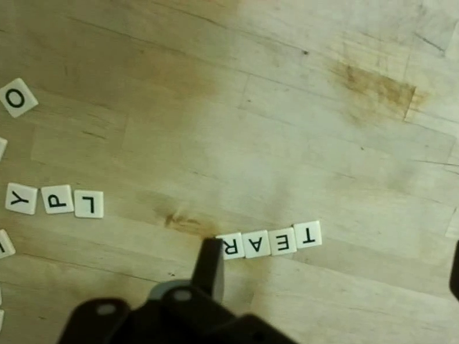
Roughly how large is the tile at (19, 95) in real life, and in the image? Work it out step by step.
Real span ≈ 1.9 cm
Edges: (4, 106), (29, 89)
Apparent span = √((29 - 4)² + (106 - 89)²) = 30 px
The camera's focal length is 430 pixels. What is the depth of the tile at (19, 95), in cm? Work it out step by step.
Depth = focal length × real span / apparent span = 430 × 1.9 / 30 = 27.2 cm
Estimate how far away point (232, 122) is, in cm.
28.5
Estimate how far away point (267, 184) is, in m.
0.30
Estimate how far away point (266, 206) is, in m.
0.30
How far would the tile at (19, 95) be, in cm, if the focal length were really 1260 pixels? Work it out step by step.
Depth = focal length × real span / apparent span = 1260 × 1.9 / 30 = 79.8 cm
